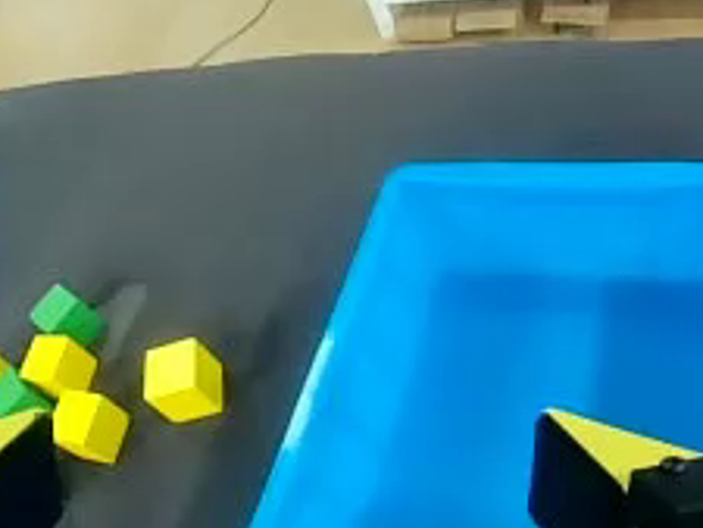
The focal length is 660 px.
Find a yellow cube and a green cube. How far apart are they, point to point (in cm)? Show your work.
Yellow cube: pixel (182, 376), depth ≈ 31.6 cm
Green cube: pixel (64, 313), depth ≈ 38.5 cm
Offset across the image ≈ 9.2 cm
Depth offset = 38.5 - 31.6 = 6.9 cm
Distance = sqrt(offset across the image^2 + depth offset^2) = sqrt(9.2^2 + 6.9^2) = 11.5 cm
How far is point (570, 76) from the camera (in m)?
0.40
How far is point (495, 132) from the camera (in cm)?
38.8
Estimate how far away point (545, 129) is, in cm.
37.4
